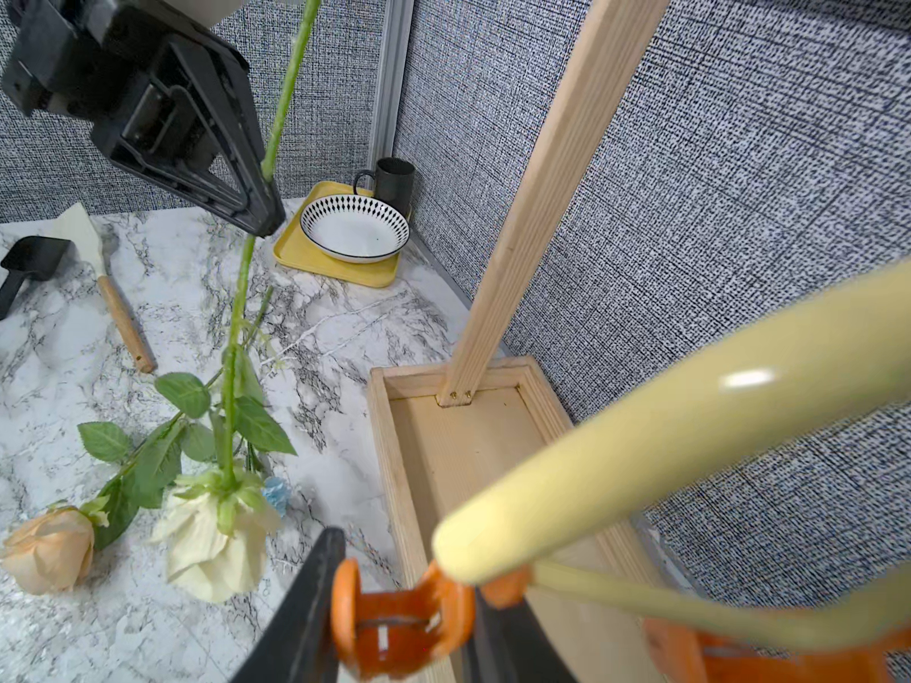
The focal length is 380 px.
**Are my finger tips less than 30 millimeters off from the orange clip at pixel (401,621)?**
Yes.

